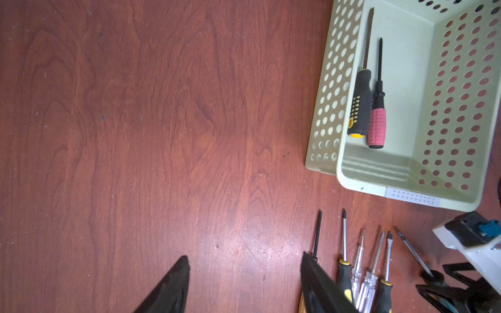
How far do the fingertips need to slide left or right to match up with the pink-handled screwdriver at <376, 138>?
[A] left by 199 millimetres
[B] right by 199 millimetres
[B] right by 199 millimetres
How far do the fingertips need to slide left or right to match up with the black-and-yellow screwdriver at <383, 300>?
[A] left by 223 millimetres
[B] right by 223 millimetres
[B] right by 223 millimetres
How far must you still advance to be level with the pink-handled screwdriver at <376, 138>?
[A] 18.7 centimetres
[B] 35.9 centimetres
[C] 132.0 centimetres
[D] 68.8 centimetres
[A] 18.7 centimetres
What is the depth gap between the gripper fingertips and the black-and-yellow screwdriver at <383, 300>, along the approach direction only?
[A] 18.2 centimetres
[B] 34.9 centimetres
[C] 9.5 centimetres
[C] 9.5 centimetres
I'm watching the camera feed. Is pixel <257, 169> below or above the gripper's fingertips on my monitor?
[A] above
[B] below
[A] above
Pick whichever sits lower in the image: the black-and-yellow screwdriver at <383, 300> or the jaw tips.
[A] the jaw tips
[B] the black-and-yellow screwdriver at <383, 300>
[B] the black-and-yellow screwdriver at <383, 300>
